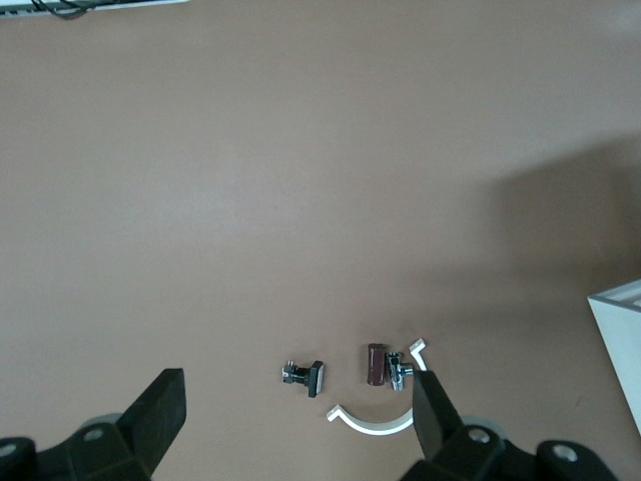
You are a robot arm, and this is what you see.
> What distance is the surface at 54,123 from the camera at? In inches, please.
Close to 25.9 in.
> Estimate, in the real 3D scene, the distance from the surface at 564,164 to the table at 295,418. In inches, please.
approx 23.5 in
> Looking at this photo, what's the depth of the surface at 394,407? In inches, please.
The surface at 394,407 sits about 25.1 in away.
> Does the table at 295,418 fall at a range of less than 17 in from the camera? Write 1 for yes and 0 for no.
0
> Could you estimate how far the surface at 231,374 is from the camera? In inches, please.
I'd estimate 25.7 in.
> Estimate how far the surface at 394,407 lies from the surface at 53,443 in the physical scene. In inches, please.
I'd say 23.5 in.
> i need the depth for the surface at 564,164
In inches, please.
I'd estimate 23.9 in.
